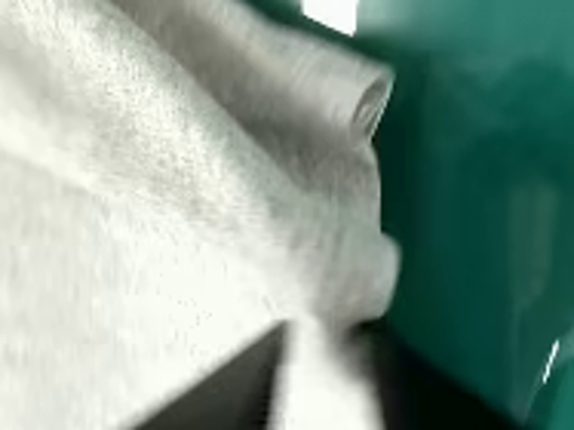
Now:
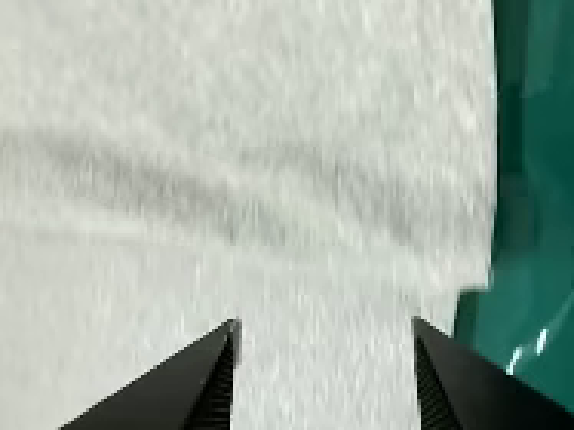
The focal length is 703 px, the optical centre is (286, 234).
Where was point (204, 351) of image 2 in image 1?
on the gripper
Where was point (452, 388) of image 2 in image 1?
on the gripper
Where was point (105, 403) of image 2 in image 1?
on the gripper
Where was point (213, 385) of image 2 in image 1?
on the gripper
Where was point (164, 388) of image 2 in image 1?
on the gripper
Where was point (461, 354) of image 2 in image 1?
on the gripper
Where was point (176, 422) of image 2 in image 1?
on the gripper
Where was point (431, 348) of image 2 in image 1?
on the gripper
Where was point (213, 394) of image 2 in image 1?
on the gripper
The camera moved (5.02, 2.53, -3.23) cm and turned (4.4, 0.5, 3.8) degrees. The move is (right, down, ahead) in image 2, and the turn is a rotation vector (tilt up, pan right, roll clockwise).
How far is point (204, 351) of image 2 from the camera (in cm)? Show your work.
In image 1: it moves with the camera, so can't triangulate
Estimated depth ≈ 14.7 cm
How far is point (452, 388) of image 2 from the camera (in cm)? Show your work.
In image 1: it moves with the camera, so can't triangulate
Estimated depth ≈ 12.9 cm
